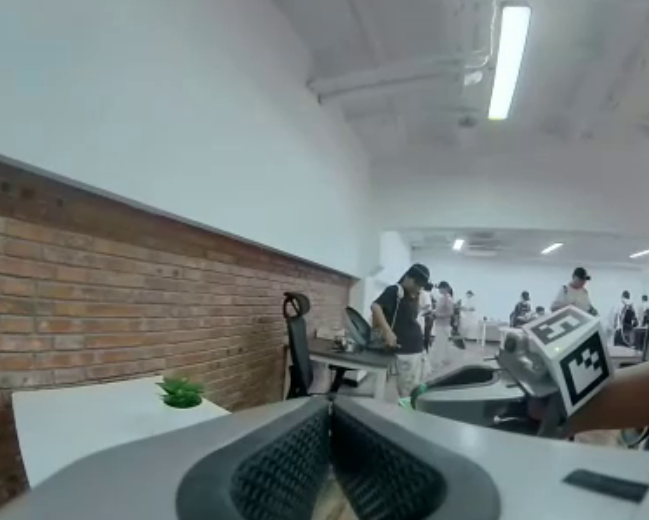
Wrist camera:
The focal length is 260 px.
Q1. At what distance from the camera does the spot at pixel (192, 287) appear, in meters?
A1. Maybe 1.200m.

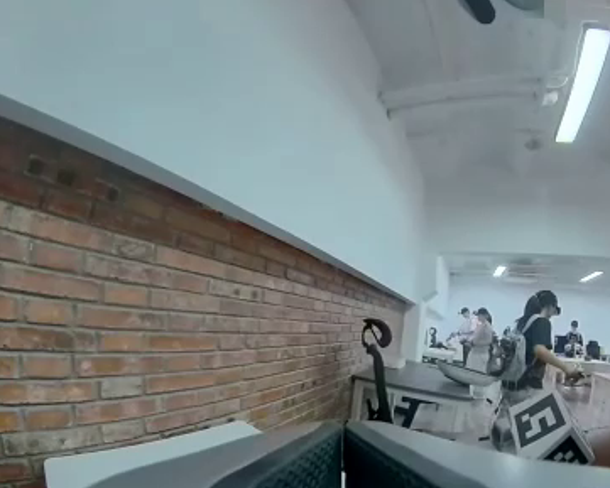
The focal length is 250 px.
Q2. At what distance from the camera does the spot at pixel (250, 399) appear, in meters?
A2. Maybe 0.868m.

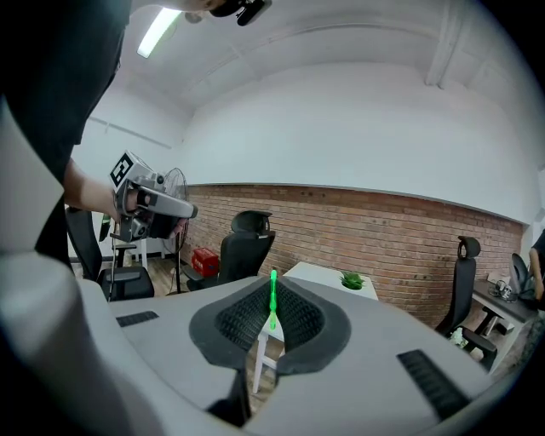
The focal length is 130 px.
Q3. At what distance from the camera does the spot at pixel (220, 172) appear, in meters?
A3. Maybe 1.524m.

